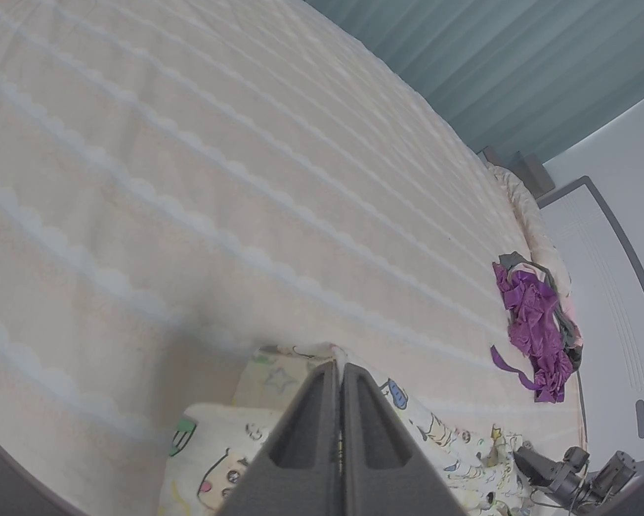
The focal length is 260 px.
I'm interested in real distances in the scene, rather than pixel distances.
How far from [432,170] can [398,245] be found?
0.334 metres

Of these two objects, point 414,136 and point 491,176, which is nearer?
point 414,136

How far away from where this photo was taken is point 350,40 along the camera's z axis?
73.2 centimetres

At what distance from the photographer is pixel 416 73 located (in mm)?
1079

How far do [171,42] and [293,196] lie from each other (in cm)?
29.8

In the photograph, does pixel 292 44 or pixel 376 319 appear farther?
pixel 292 44

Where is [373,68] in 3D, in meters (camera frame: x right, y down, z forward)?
(0.167, -0.630, 0.708)

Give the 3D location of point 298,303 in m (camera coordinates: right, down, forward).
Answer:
(-0.021, 0.041, 0.232)

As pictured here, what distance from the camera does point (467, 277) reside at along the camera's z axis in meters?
0.451

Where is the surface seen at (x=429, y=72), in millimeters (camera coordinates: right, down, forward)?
(547, -953, 1054)

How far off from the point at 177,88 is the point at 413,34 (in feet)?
4.138

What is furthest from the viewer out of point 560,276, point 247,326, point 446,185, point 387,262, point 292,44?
point 560,276

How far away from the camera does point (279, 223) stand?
0.837ft

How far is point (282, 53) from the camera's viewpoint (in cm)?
41.2

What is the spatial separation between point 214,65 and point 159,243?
11.20 inches

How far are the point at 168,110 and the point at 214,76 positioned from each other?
0.344 feet

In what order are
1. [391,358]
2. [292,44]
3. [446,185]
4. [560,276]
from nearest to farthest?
1. [391,358]
2. [292,44]
3. [446,185]
4. [560,276]

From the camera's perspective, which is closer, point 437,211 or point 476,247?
point 437,211

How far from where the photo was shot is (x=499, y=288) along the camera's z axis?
0.533 m

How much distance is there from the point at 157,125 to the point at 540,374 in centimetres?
86.8

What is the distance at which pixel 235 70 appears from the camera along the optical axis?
311 mm

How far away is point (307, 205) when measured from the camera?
0.945 ft

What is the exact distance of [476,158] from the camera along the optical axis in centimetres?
101.6
